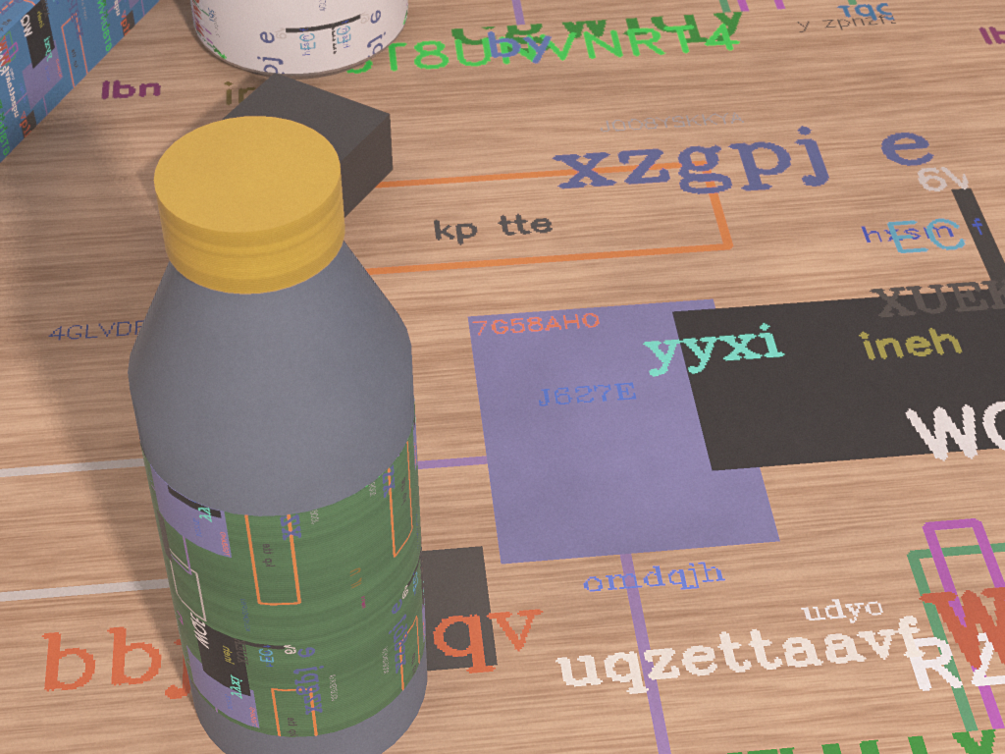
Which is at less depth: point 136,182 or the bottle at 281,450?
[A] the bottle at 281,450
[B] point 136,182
A
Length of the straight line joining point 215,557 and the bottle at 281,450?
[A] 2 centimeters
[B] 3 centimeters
B
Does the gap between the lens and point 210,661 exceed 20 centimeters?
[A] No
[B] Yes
B
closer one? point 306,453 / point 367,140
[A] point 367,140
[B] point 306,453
B
